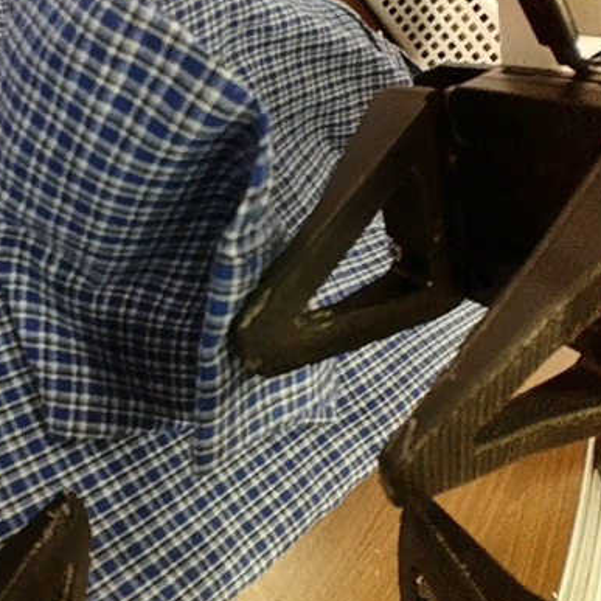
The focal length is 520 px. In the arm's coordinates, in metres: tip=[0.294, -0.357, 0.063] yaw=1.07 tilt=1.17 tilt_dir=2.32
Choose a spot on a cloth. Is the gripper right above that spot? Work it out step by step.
Cloth: at (36, 129)
Where the gripper would land: (243, 524)
Offset right in the image: about -0.059 m
Offset up in the image: about 0.076 m
Image right, in the arm's axes = (cos(yaw), sin(yaw)) = (cos(1.07), sin(1.07)) = (0.480, 0.877)
Image up, in the arm's axes = (-sin(yaw), cos(yaw)) = (-0.877, 0.480)
Move = offset right * image right + offset up * image up = -0.059 * (0.480, 0.877) + 0.076 * (-0.877, 0.480) = (-0.095, -0.015) m
Goal = tip + move = (0.294, -0.357) + (-0.095, -0.015) = (0.199, -0.372) m
Distance to move = sqrt((-0.095)^2 + (-0.015)^2) = 0.096 m
Lined up (within 0.02 m)? 0.096 >= 0.02, so no
